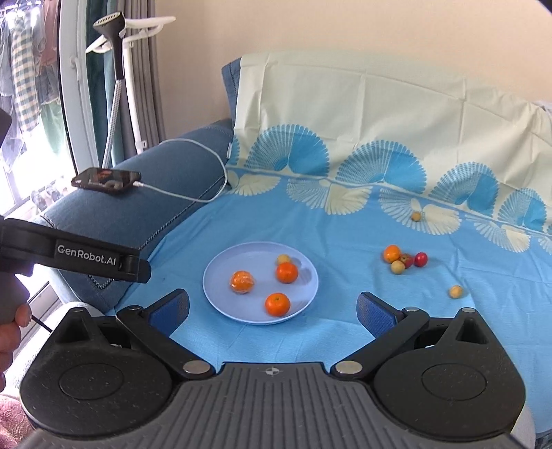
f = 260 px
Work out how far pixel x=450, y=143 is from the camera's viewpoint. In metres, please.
Somewhere near 0.596 metres.
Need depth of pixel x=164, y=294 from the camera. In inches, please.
About 16.3 inches.
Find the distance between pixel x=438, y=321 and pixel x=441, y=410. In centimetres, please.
Looks like 5.0 centimetres.
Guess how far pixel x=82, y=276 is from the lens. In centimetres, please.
Maybe 32.1 centimetres.
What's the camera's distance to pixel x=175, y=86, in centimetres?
95.2 centimetres or so.
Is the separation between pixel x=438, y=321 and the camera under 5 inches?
yes
